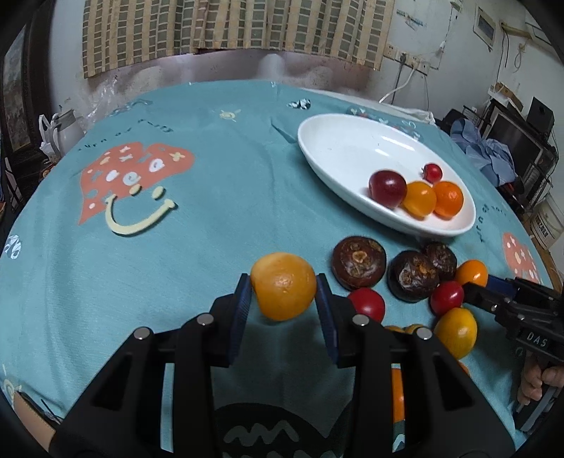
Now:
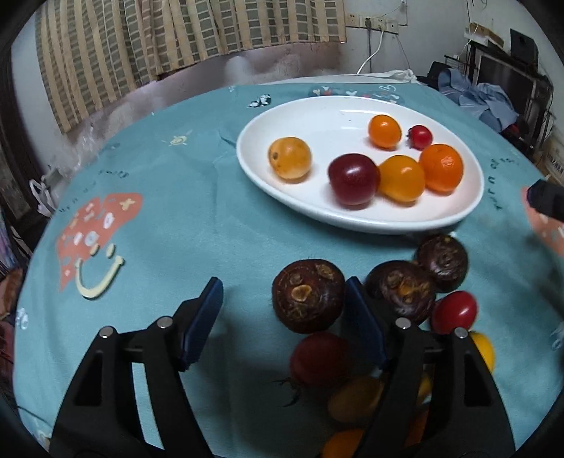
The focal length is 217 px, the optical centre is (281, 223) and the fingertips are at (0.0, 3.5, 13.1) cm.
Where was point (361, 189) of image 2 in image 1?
[392, 197]
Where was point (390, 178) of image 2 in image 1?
[412, 195]
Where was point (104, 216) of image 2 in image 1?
[150, 160]
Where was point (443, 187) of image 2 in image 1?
[445, 213]
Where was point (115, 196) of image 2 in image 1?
[163, 146]
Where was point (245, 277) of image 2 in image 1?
[300, 242]
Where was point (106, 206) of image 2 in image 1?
[152, 153]
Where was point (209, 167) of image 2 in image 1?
[261, 148]
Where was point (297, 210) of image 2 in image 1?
[346, 200]
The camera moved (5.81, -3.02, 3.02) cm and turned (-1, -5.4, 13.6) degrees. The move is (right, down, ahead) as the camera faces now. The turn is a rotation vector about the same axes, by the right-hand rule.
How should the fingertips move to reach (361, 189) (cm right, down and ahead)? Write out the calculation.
Same point in image 1: (392, 197)
Lens distortion: too large to triangulate
Depth: about 14.3 cm
Right of the camera: about 5.5 cm
Down from the camera: about -2.4 cm
Offset = (right, down, depth) - fingertips = (5.5, -2.4, 14.3) - (0.0, 3.5, 13.1) = (5.5, -5.9, 1.2) cm
Between the fingers? no
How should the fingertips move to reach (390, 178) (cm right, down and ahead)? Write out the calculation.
Same point in image 1: (412, 195)
Lens distortion: too large to triangulate
Depth: about 14.6 cm
Right of the camera: about 8.2 cm
Down from the camera: about -3.4 cm
Offset = (right, down, depth) - fingertips = (8.2, -3.4, 14.6) - (0.0, 3.5, 13.1) = (8.2, -6.9, 1.5) cm
Between the fingers? no
